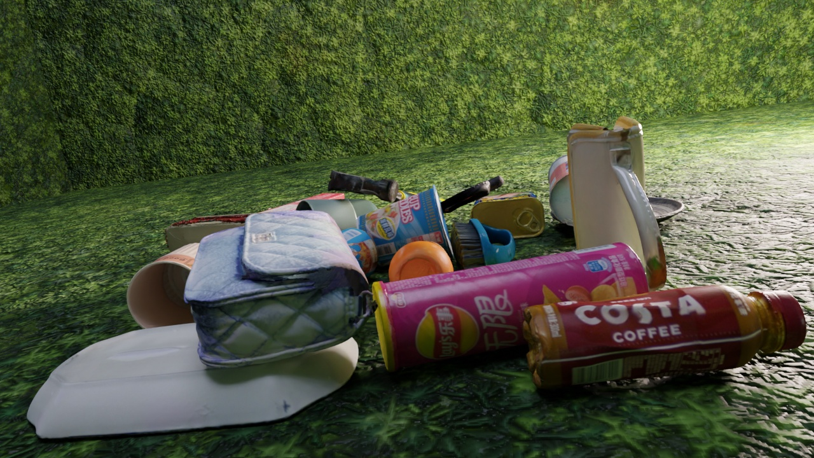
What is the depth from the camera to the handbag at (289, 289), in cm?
49.5
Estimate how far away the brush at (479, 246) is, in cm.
68.8
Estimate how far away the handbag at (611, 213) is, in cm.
53.3
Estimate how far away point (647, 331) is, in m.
0.367
